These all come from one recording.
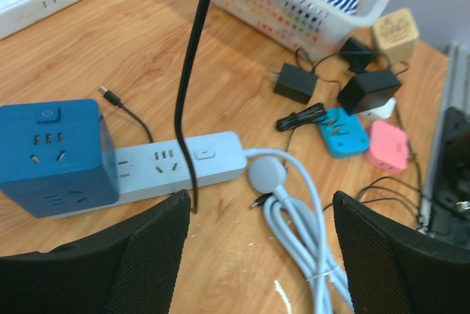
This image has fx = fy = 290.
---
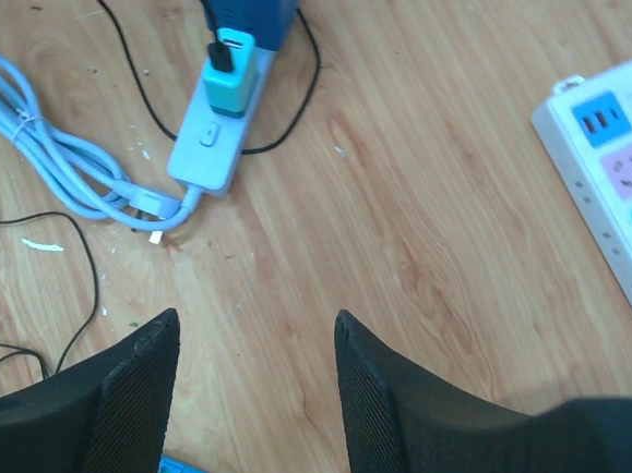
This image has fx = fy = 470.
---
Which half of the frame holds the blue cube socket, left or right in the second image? Right.
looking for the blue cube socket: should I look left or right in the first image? Left.
